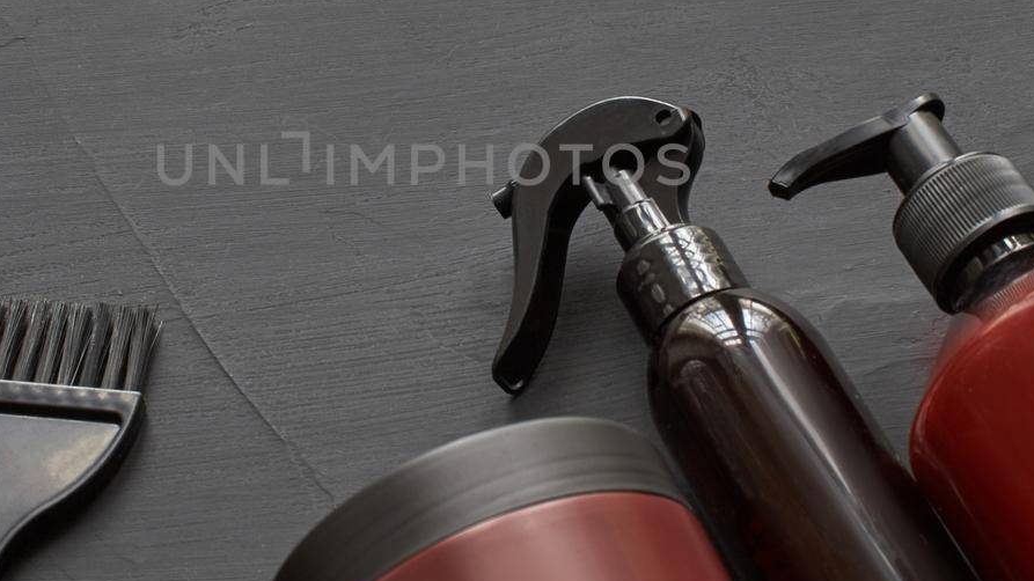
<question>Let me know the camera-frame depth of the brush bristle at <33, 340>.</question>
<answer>46.8 centimeters.</answer>
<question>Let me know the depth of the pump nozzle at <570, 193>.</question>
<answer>46.1 centimeters.</answer>
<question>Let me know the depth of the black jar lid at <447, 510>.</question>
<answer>37.8 centimeters.</answer>
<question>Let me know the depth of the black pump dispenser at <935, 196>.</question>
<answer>42.6 centimeters.</answer>
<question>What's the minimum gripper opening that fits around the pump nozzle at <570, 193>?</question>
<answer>Roughly 3.7 centimeters.</answer>
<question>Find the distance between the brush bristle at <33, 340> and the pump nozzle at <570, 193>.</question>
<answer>About 12.9 centimeters.</answer>
